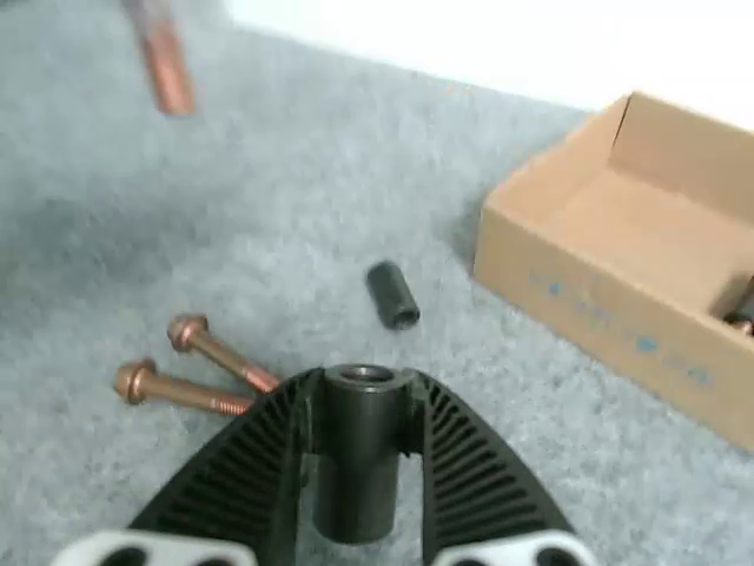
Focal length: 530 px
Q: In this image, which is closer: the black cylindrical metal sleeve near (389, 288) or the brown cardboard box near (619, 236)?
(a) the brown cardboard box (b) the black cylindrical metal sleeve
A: b
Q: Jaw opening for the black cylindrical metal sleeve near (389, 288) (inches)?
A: 0.7 in
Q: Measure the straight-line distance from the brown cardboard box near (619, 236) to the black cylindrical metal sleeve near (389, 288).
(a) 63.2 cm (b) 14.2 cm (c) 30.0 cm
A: b
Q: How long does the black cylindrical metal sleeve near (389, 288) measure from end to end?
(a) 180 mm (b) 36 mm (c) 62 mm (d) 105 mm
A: b
